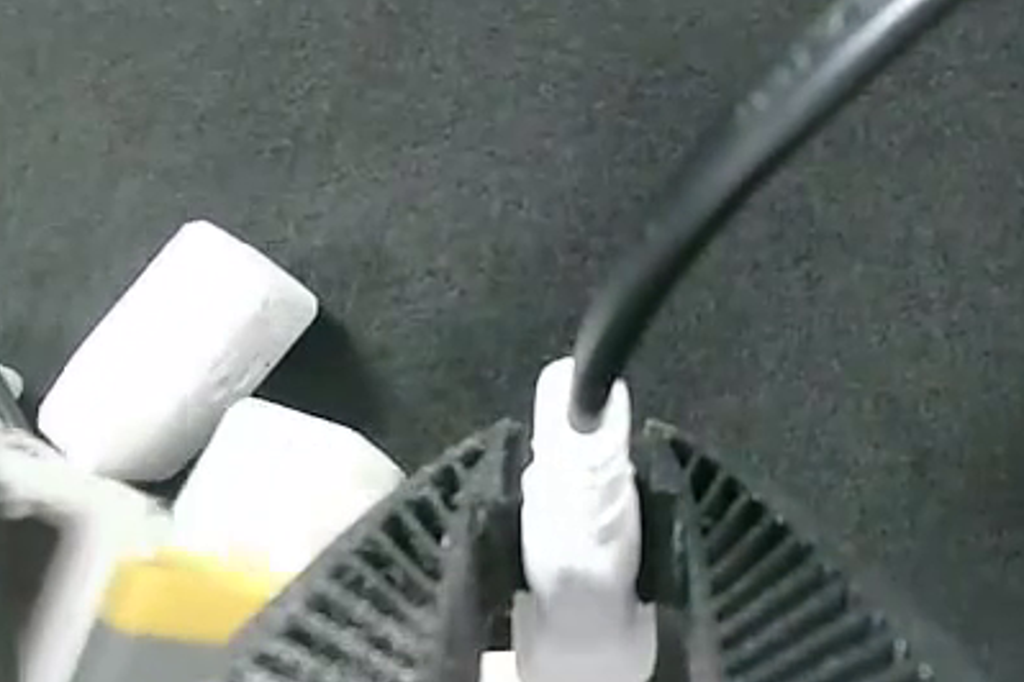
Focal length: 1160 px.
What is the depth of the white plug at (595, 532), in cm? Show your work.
True span ≈ 1.2 cm
Opposite edges: (522, 532), (640, 532)
Apparent span = 640 − 522 = 118 px
Depth = focal length × true span ÷ apparent span = 1160 × 1.2 ÷ 118 = 11.8 cm
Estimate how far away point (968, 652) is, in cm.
18.6
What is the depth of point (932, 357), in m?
0.209
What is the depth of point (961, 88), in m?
0.233
